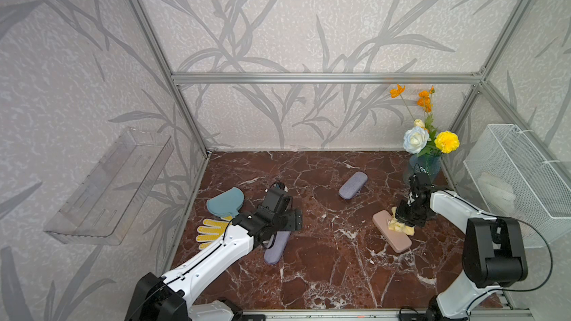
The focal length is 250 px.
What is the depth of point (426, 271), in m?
0.86
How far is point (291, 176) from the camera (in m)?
1.13
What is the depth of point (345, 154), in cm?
122.3
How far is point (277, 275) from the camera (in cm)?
85.4
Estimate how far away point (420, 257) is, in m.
0.89
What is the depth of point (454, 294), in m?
0.60
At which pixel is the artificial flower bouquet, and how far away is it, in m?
(441, 143), 0.841 m
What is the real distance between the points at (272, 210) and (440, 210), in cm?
43.3
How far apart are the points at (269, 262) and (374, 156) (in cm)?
69.4
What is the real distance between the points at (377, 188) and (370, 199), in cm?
6.6
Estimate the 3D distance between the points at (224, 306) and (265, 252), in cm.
24.7
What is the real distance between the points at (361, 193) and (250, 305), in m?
0.60
